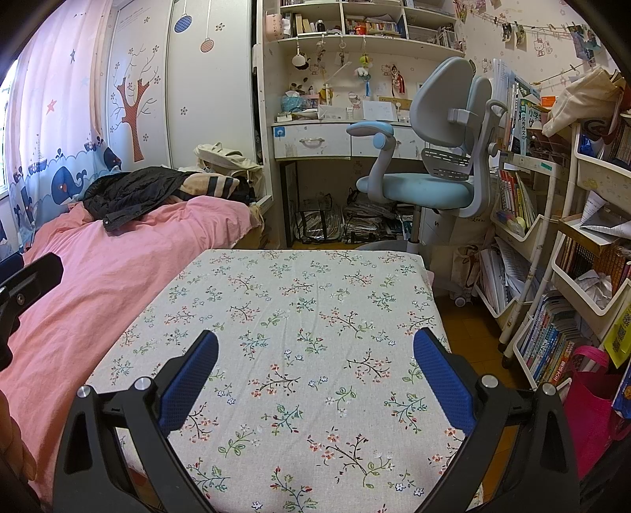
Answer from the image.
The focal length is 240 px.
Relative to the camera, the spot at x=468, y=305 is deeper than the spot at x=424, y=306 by 62.2 cm.
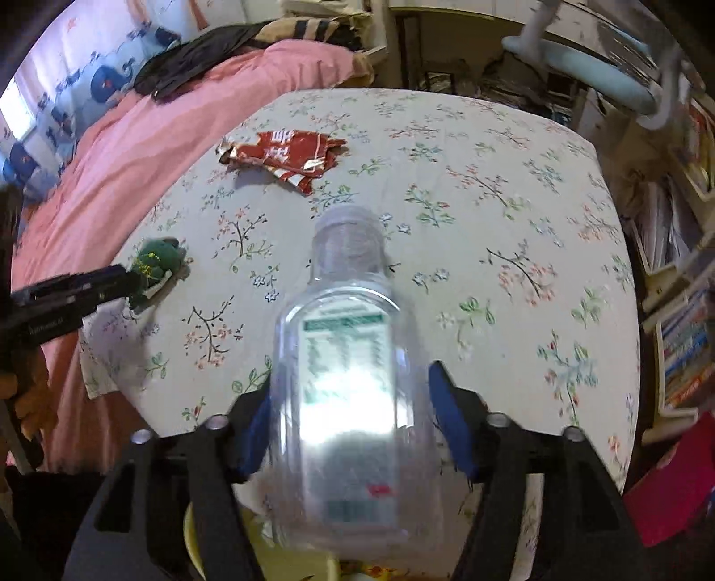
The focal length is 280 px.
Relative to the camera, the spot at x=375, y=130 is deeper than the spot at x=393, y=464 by 20.0 cm.
